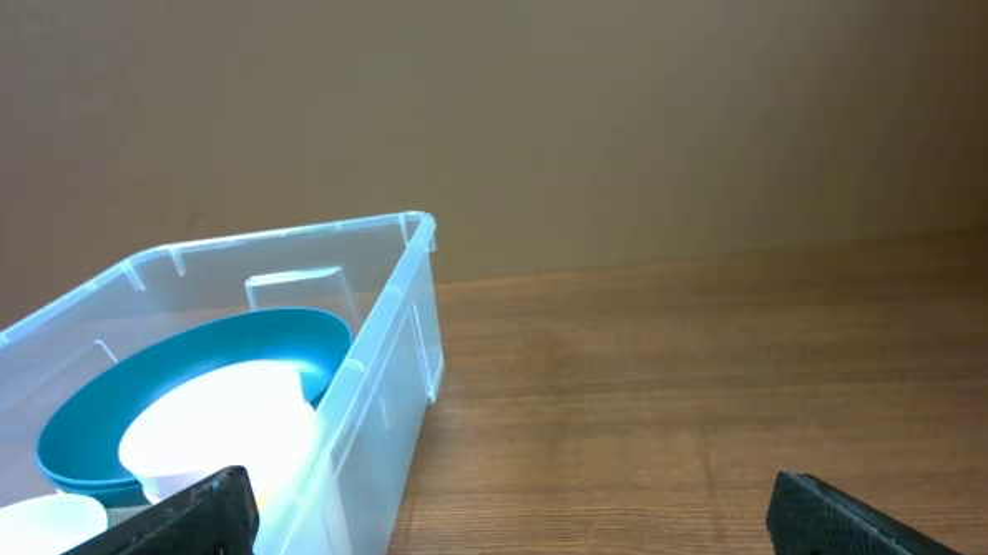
Is the separation between the container @ (349, 266) and the tool tip below 0.54 m?
(1) Yes
(2) No
(1) Yes
